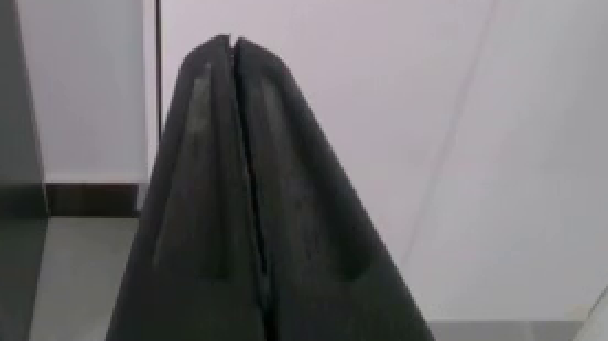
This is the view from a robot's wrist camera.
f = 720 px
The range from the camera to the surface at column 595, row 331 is 104.1 cm.
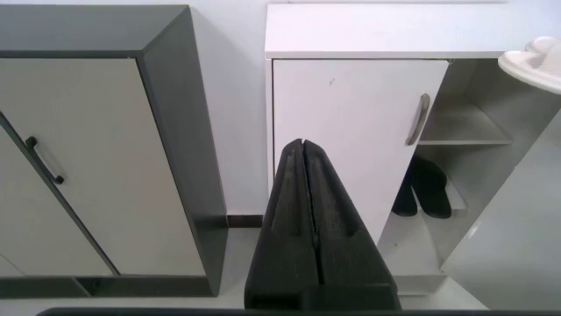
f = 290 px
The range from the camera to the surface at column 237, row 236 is 103.6 cm.
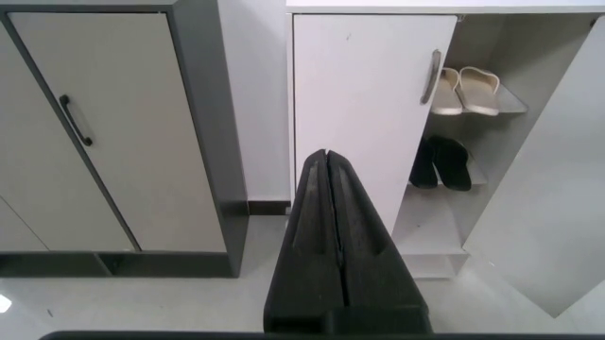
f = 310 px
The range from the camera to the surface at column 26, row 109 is 55.3 cm.
